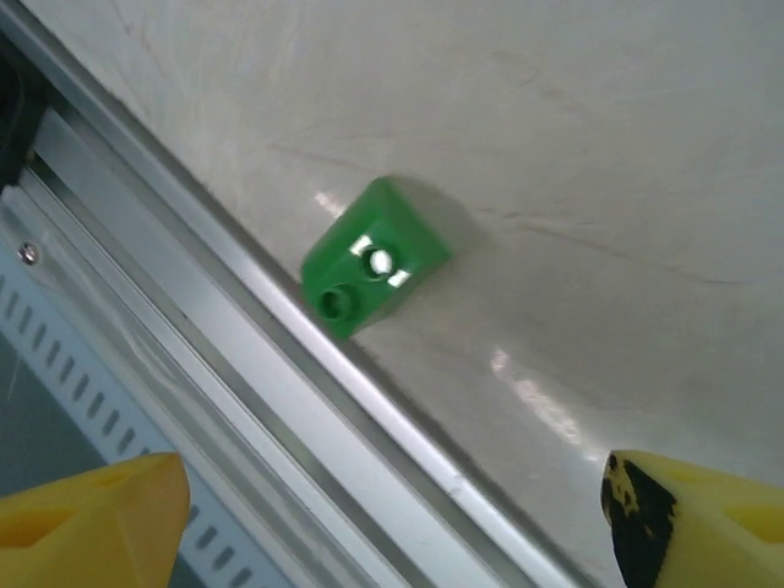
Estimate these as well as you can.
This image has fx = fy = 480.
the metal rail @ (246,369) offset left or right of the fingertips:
2.0 inches left.
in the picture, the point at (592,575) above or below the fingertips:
Below.
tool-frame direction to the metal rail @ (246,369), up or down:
Down.
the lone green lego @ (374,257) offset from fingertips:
0.2 inches left, 1.1 inches up, 1.8 inches forward.
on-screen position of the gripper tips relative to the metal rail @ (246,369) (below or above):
Below.
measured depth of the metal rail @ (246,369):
6.8 inches.
